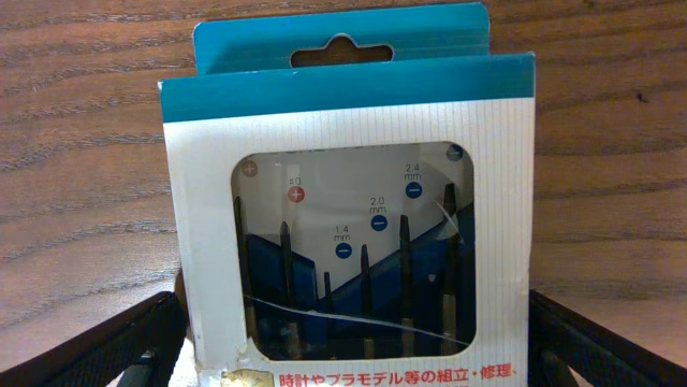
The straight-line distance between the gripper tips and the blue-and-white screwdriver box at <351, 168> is 4.4 cm.
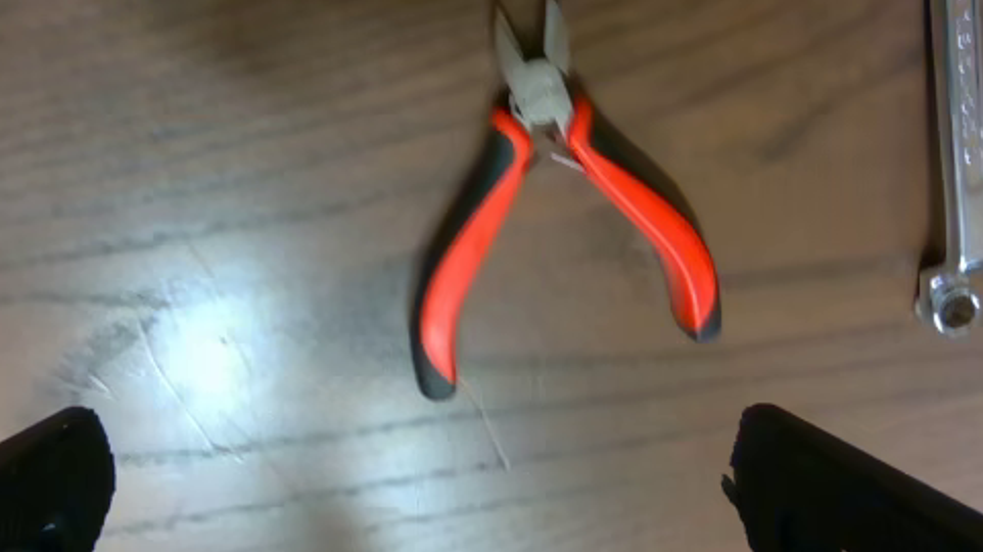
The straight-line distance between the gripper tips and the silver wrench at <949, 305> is 19.3 cm.
